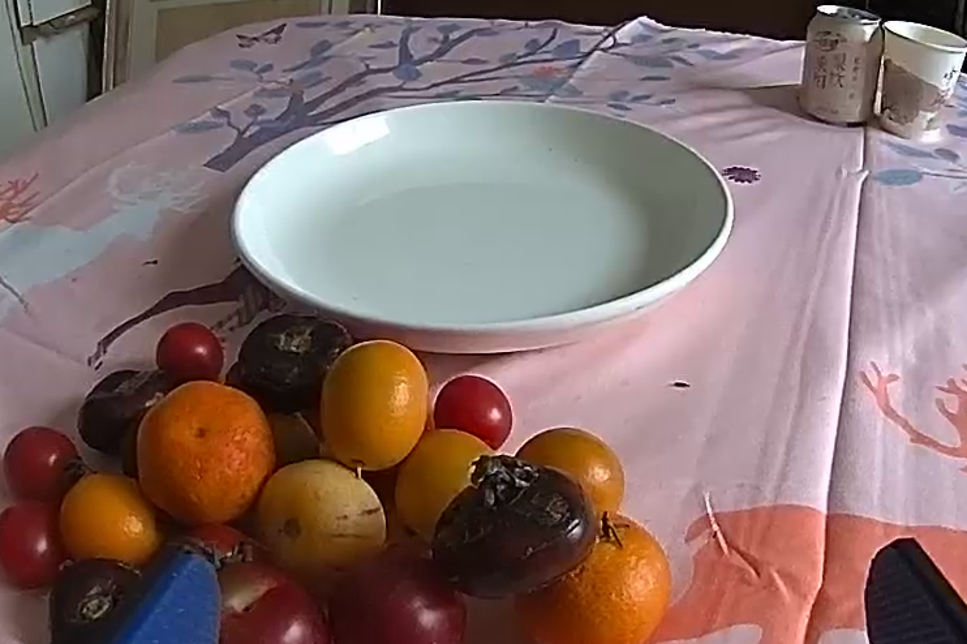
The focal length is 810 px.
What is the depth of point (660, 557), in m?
0.22
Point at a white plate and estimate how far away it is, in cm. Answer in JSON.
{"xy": [458, 227], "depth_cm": 43.8}
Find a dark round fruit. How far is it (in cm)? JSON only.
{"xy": [523, 520], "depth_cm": 19.9}
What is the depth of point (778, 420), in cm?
31.3
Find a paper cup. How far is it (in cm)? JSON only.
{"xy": [920, 61], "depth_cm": 55.5}
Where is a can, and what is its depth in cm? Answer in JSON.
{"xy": [841, 50], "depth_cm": 58.3}
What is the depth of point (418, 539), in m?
0.25
